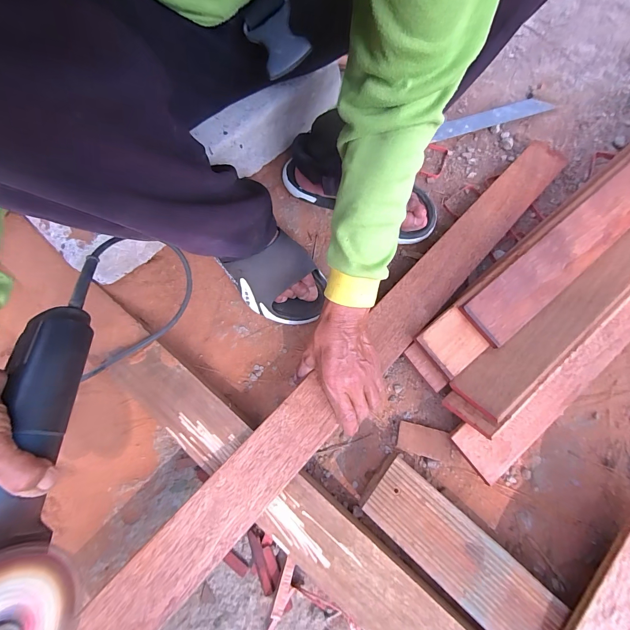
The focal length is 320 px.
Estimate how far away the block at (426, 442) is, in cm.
40.4
